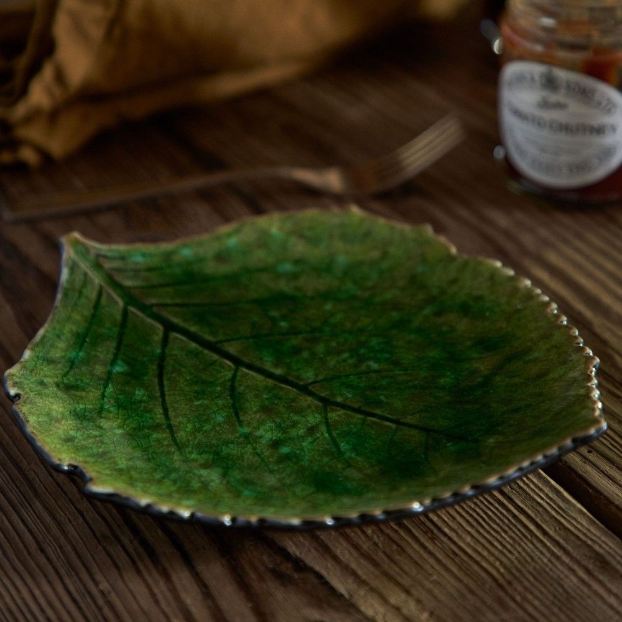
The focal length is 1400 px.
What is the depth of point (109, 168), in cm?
63.8
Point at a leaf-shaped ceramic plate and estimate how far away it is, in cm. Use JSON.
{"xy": [301, 371], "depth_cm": 47.7}
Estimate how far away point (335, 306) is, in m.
0.510
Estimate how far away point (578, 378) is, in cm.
43.9
